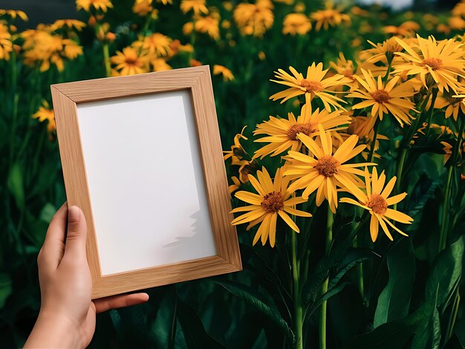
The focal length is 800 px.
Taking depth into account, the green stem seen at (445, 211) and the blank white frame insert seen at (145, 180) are 33 cm apart.
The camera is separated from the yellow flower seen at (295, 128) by 77 cm.
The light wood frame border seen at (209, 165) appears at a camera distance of 80 cm.
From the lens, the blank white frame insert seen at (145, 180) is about 80 cm away.
